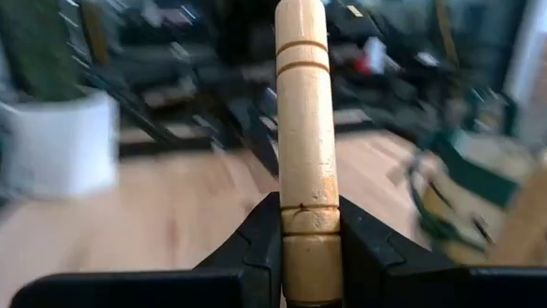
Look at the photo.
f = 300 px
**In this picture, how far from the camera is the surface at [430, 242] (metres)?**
0.232

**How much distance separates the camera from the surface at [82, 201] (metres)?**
0.439

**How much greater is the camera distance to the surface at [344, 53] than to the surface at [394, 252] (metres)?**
0.201

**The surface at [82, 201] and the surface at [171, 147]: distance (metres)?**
0.202

